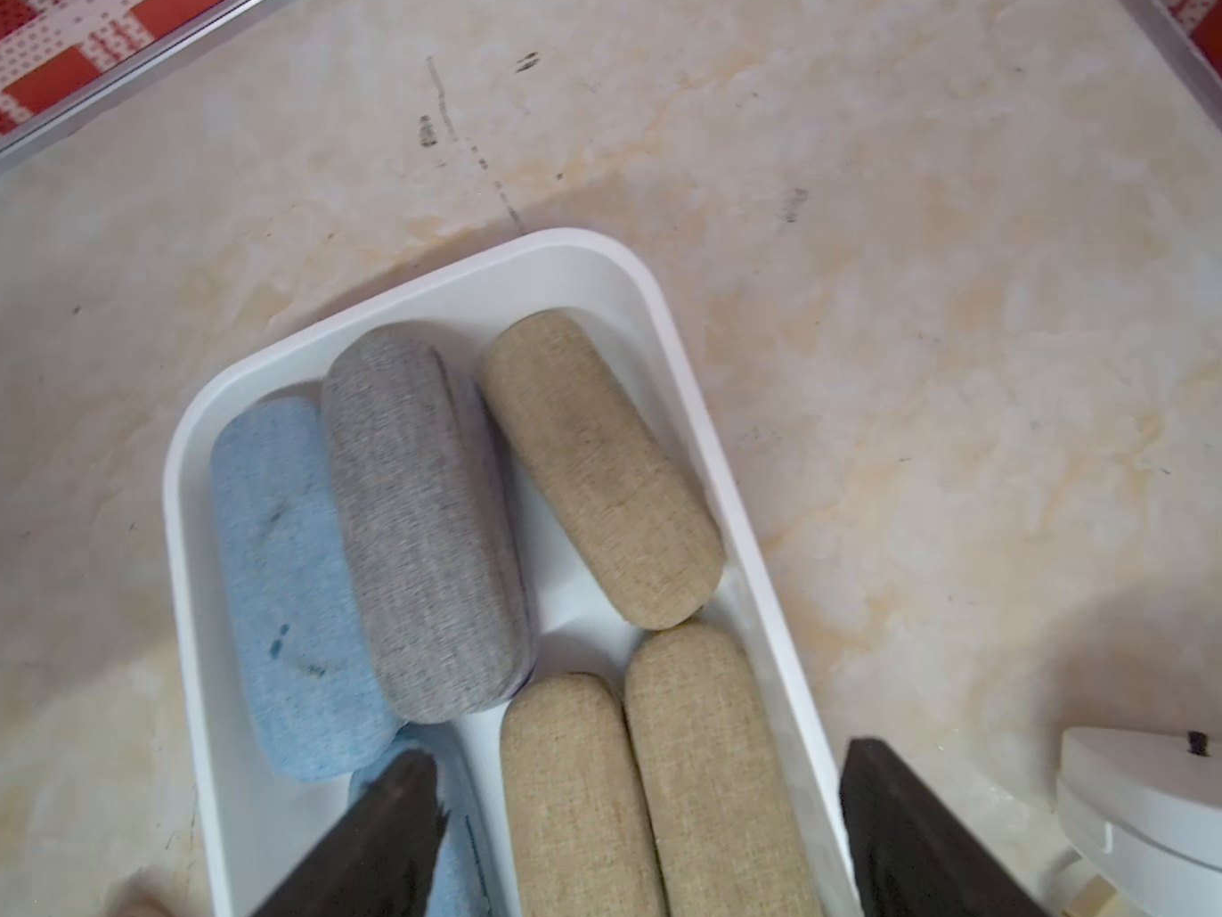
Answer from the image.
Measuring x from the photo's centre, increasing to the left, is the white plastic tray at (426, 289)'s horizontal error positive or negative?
positive
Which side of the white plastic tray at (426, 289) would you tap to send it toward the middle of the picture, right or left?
left
